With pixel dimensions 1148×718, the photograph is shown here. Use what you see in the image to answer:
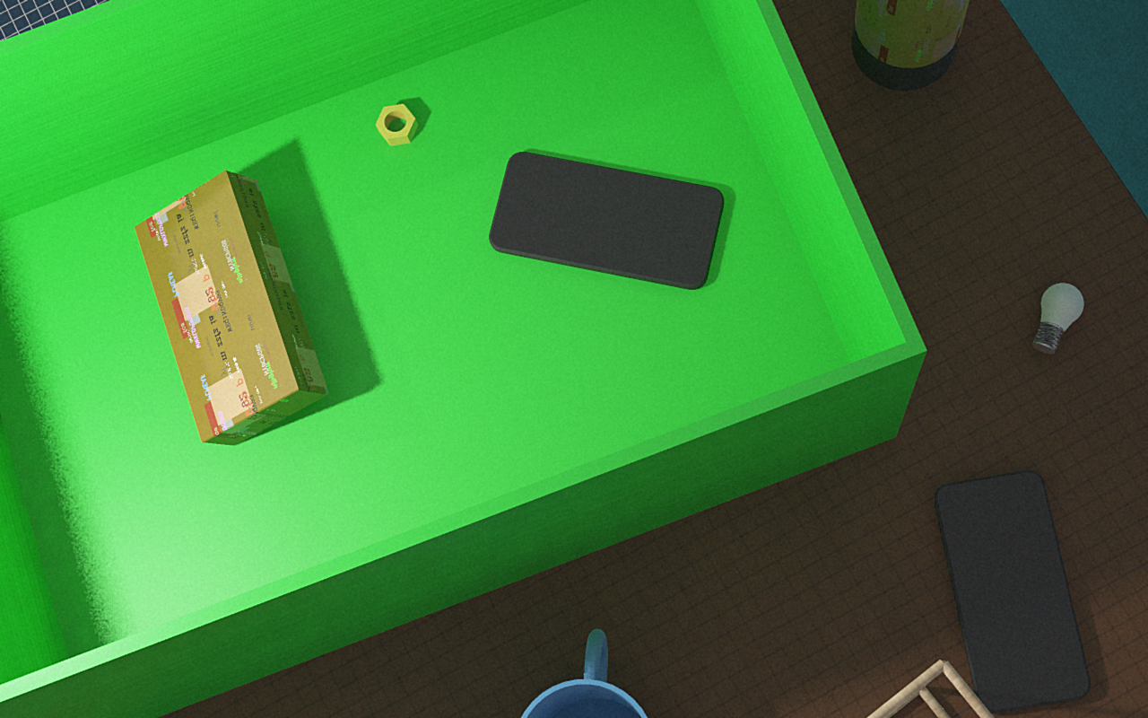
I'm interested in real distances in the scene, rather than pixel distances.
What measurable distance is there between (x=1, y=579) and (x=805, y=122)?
23.46 inches

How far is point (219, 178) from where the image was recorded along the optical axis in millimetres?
1278

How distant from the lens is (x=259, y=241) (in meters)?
1.27

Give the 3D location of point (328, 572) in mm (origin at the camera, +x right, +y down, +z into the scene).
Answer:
(-141, 122, 1040)

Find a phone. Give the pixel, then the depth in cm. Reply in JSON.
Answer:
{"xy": [1011, 591], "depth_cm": 121.2}

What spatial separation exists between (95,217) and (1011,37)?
688mm

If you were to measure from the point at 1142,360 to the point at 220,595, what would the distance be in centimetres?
65.9

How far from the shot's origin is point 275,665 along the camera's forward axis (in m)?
1.23

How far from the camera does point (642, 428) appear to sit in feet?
4.17

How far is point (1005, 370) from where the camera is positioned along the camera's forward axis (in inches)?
49.63

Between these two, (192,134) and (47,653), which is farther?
(192,134)

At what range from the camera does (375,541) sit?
4.150 feet

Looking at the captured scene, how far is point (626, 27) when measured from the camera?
53.25 inches

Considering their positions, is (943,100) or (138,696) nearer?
(138,696)

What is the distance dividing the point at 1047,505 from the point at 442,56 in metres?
0.55

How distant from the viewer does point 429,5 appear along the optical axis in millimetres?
1283

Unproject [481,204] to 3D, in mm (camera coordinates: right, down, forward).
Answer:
(-68, -113, 1325)

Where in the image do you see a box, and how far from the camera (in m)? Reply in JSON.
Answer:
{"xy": [230, 310], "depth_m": 1.262}

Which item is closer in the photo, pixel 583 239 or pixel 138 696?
pixel 138 696
